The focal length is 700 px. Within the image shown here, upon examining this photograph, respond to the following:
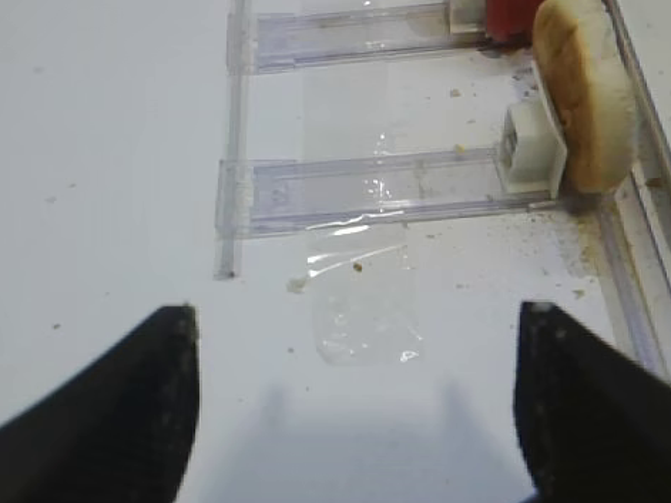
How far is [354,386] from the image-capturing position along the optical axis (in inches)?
11.17

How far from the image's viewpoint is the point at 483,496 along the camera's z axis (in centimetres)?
26.0

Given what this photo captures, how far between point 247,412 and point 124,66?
0.21 metres

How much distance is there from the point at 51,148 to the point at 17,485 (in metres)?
0.32

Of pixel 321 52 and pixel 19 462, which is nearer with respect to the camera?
pixel 19 462

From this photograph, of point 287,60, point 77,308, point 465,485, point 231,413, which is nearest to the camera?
point 465,485

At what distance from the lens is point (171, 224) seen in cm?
32.8

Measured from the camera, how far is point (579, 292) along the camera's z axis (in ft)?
0.96

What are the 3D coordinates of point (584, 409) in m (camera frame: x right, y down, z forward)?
(0.032, 0.020, 0.091)

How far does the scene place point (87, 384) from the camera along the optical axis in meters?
0.09

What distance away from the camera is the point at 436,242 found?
31.0cm

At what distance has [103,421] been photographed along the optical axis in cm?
8.3

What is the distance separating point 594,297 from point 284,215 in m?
0.14

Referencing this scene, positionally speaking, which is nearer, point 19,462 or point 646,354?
point 19,462

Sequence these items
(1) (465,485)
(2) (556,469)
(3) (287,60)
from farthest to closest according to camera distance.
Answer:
(3) (287,60) > (1) (465,485) > (2) (556,469)

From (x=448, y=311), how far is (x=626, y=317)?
7.2 centimetres

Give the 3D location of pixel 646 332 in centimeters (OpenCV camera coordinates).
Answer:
(12.4, 3.2, 28.2)

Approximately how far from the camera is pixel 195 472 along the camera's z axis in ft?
0.90

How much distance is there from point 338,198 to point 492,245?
0.242 feet

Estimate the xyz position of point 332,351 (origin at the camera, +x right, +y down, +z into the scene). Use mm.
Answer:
(-1, 41, 292)

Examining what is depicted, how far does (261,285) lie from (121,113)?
0.13 metres

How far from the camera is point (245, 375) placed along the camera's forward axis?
0.29 m

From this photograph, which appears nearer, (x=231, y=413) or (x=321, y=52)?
(x=231, y=413)
